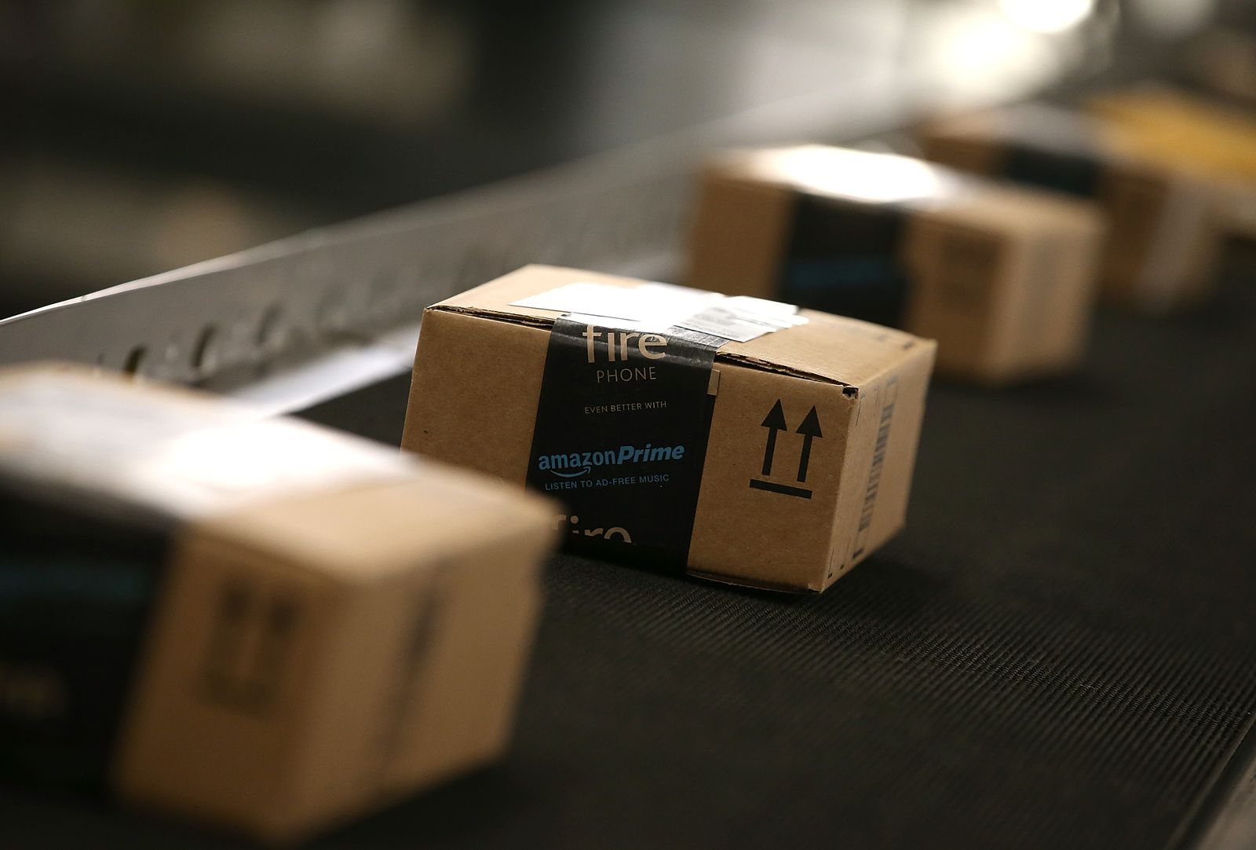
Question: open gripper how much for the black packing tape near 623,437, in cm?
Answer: 7.3 centimetres, roughly.

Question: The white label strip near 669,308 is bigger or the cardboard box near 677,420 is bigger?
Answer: The cardboard box is bigger.

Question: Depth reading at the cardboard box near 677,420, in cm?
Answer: Roughly 99.0 centimetres.

